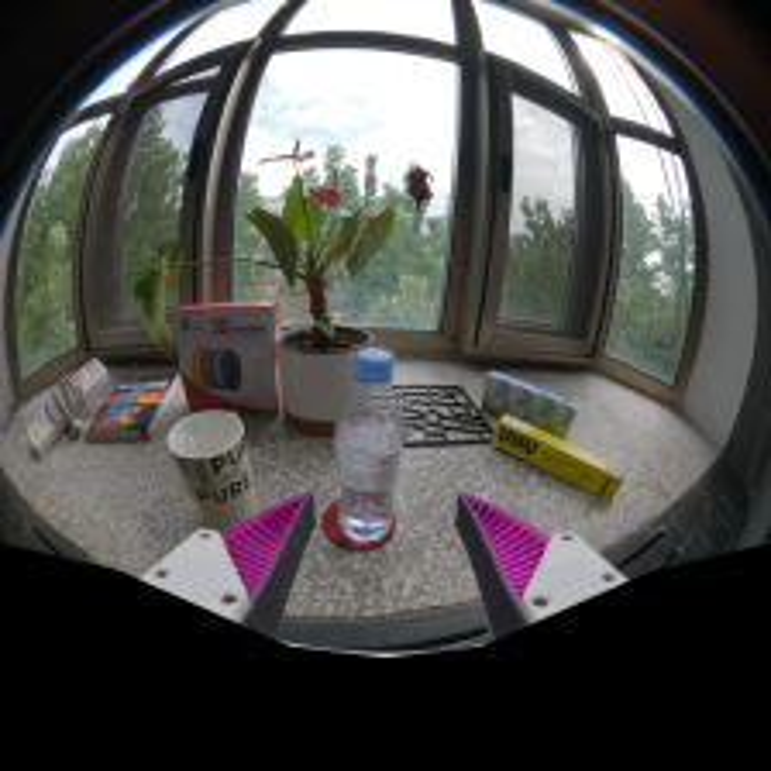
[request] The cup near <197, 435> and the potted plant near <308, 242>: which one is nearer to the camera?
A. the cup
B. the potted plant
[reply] A
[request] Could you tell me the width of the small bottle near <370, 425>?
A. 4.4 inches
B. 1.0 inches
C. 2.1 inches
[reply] C
